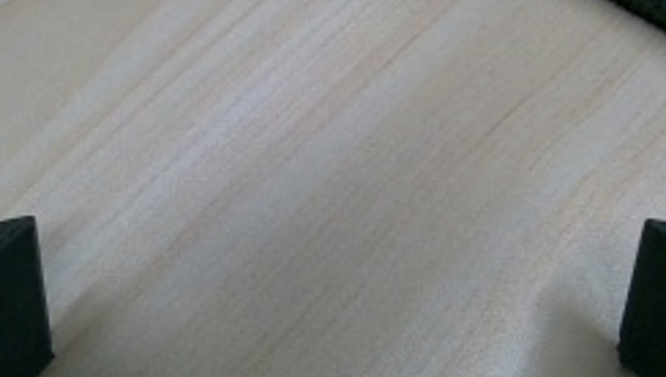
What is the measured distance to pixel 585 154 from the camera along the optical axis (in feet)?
0.390

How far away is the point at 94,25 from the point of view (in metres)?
0.125

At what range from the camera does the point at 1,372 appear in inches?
2.74

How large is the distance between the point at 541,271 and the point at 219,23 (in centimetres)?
8.2

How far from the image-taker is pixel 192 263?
0.102m

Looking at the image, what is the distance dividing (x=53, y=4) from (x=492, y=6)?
0.320 feet

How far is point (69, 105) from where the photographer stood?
11.5cm

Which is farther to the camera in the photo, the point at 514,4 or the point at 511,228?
the point at 514,4

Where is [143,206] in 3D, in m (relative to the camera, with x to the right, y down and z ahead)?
(-0.035, 0.003, 0.106)

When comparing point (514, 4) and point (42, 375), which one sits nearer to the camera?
point (42, 375)

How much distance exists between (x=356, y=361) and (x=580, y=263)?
0.044 metres

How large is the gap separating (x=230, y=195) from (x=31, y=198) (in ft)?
0.121

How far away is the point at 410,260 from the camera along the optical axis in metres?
0.106

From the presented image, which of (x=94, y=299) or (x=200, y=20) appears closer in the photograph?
(x=94, y=299)

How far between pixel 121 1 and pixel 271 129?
48 millimetres

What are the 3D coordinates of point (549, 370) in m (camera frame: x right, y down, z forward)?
(0.035, 0.029, 0.099)

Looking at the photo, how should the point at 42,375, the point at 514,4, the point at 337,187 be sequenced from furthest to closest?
the point at 514,4, the point at 337,187, the point at 42,375

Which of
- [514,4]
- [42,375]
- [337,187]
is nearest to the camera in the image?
[42,375]

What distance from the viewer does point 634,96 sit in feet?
0.414

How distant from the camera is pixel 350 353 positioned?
0.319 feet

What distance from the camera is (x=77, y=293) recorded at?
98 mm

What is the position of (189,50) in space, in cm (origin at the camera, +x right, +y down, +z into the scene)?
(-3.0, -2.9, 12.3)

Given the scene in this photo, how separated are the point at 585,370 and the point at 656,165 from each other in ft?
0.146
